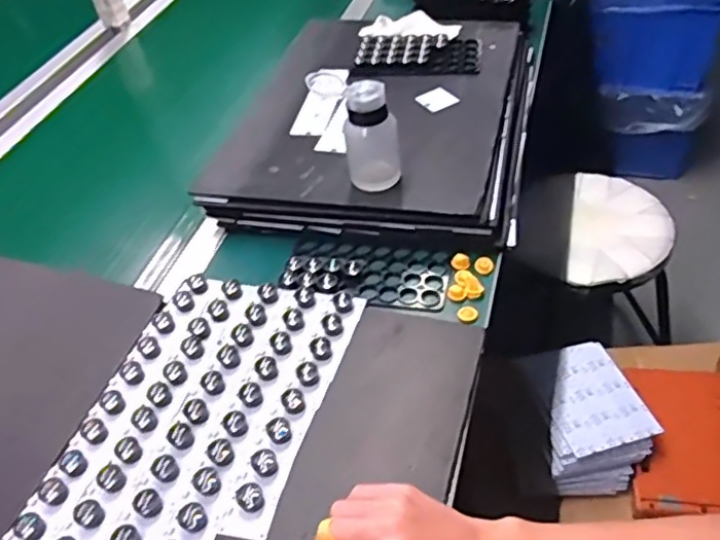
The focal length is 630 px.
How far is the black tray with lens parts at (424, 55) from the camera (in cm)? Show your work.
Endpoints: (355, 56), (479, 55)
True span ≈ 19.2 cm
Span in the image = √((479 − 355)² + (56 − 55)²) = 124 px
Distance from the camera = focal length × true span ÷ span in the image = 630 × 19.2 ÷ 124 = 97.5 cm
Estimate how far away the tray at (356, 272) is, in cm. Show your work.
Endpoints: (288, 259), (448, 285)
True span ≈ 19.2 cm
Span in the image = √((448 − 288)² + (285 − 259)²) = 162 px
Distance from the camera = focal length × true span ÷ span in the image = 630 × 19.2 ÷ 162 = 74.7 cm
